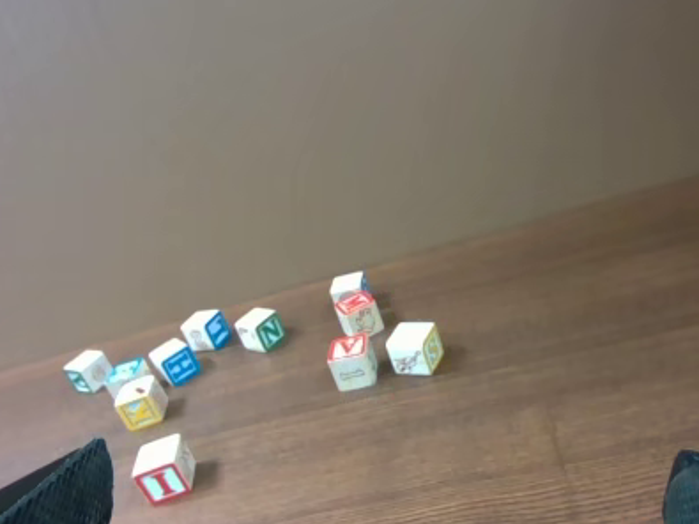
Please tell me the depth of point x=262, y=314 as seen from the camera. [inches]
21.4 in.
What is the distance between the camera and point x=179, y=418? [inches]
19.1 in.
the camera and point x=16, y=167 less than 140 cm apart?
Yes.
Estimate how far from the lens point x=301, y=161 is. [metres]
0.590 m.
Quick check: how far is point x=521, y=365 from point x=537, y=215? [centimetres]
25.0 cm.
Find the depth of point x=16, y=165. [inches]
23.9 in.
